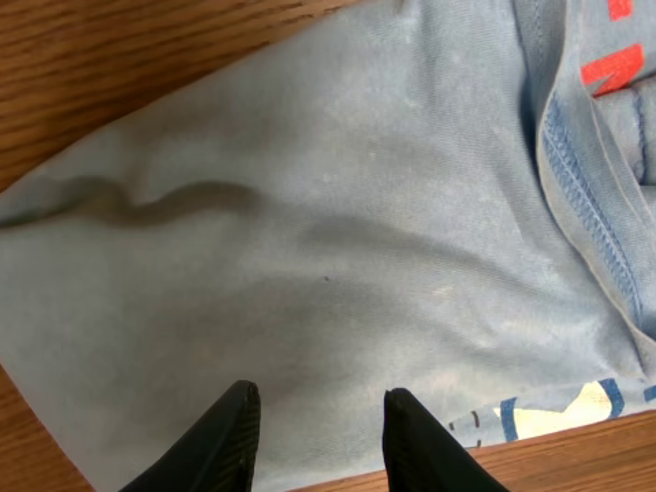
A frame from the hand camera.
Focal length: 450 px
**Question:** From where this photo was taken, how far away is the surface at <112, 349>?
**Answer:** Around 17.6 centimetres.

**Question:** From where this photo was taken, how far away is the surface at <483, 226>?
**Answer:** Around 17.6 centimetres.

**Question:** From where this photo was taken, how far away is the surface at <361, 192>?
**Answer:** Around 16.9 centimetres.

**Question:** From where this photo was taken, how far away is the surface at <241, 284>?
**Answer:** Around 17.2 centimetres.

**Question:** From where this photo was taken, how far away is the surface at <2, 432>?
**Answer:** Around 19.3 centimetres.

